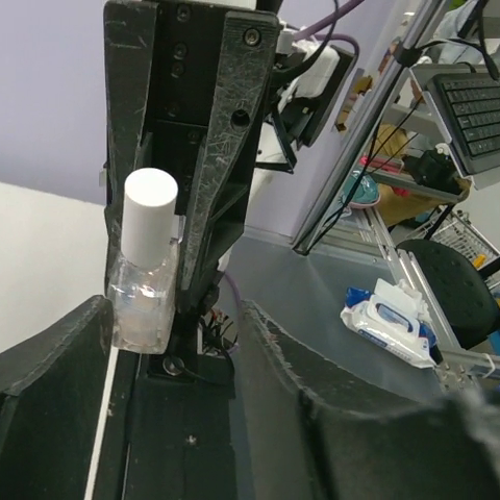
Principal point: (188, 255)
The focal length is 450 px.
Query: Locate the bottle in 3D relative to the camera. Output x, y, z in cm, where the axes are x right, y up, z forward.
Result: (-1.5, -1.1, 15.2)
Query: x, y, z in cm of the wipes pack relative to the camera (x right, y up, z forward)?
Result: (34.8, -10.9, 77.8)
